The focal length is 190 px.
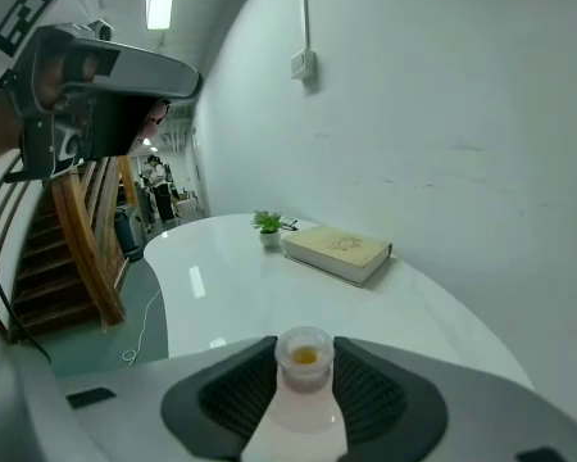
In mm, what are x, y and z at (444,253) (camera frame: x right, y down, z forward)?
(342, 47, 350)

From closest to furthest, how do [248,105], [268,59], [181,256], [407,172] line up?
1. [407,172]
2. [181,256]
3. [268,59]
4. [248,105]

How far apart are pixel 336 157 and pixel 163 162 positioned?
4.600 metres

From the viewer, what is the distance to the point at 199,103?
7.987 feet

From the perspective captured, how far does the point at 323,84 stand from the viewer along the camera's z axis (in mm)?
540

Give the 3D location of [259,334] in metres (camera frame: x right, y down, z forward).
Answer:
(-0.045, 0.154, 0.268)

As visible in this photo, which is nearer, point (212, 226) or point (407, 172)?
point (407, 172)

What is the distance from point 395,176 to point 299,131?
43.3 centimetres

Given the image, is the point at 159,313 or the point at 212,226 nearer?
the point at 212,226

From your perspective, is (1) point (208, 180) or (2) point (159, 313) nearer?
(2) point (159, 313)

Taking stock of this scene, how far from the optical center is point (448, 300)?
0.883 feet

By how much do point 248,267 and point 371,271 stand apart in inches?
10.90

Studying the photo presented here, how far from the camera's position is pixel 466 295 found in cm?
31.1

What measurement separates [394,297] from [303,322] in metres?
0.170

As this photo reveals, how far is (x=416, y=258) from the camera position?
41.4 cm

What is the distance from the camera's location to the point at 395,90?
1.177 ft

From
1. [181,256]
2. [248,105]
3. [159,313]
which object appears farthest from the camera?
[159,313]

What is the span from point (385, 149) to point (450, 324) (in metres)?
0.404

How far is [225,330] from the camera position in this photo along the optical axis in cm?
27.7

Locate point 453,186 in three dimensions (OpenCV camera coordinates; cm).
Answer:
(32.9, -9.3, 31.0)

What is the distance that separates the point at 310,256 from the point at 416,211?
26.8 cm

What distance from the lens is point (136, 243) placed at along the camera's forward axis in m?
2.319

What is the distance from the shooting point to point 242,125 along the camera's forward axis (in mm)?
1172
